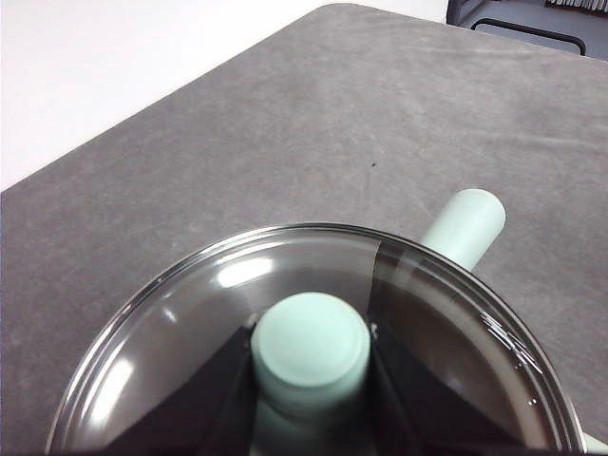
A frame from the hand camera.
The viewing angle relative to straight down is 43°.
